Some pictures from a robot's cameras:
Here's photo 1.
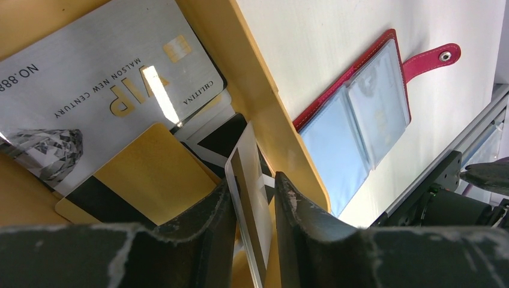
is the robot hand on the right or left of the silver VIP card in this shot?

right

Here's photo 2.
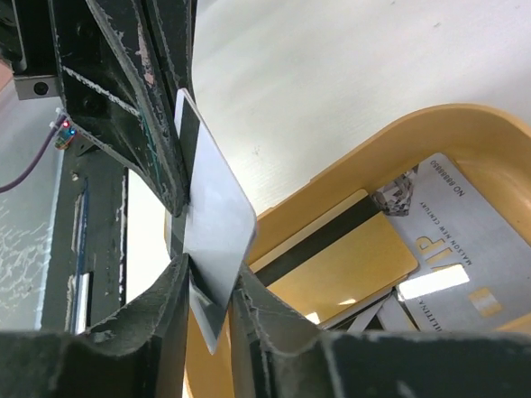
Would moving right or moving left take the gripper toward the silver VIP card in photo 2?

right

